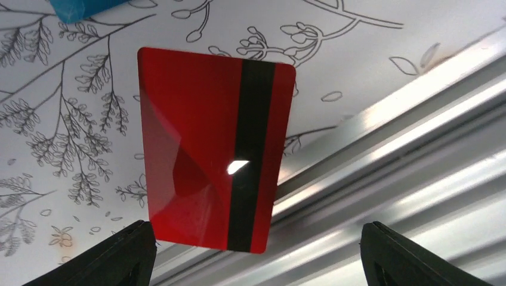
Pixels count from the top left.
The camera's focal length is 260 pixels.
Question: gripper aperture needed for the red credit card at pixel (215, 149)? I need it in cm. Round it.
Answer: 5 cm

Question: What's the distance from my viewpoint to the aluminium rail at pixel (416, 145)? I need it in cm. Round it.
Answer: 9 cm

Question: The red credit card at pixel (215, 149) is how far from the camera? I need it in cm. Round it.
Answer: 10 cm

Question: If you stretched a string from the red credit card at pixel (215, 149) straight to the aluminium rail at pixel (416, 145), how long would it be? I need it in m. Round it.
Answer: 0.07 m

